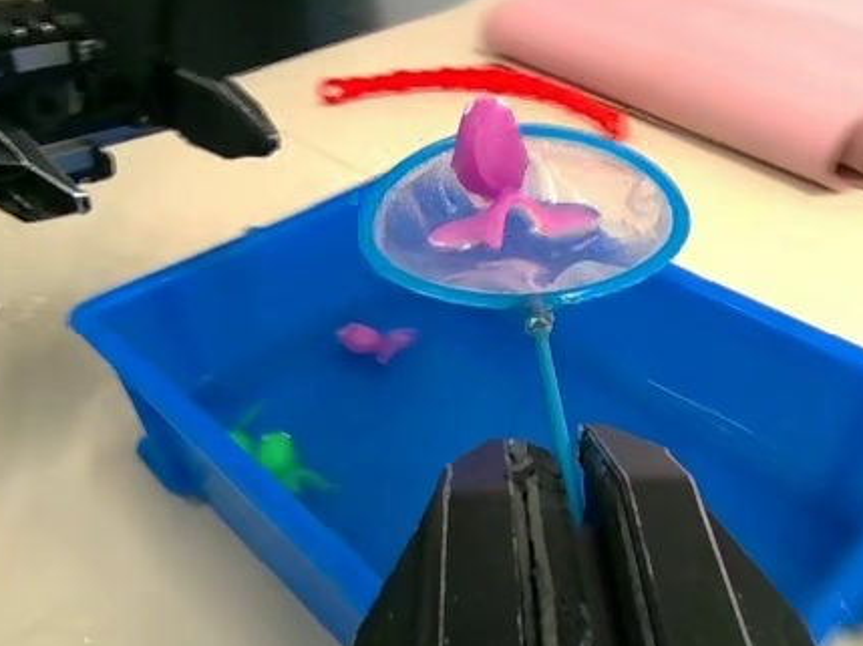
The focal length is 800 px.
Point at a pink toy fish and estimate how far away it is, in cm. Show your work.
Pixel: (361, 339)
Opposite edges: (338, 339), (407, 347)
Apparent size = sqrt((407 - 338)^2 + (347 - 339)^2) = 69 px
Real size ≈ 3.3 cm
Depth = focal length * real size / apparent size = 800 * 3.3 / 69 = 38.3 cm
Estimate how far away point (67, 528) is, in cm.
33.8
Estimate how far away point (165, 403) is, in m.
0.273
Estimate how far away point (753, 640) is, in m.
0.061
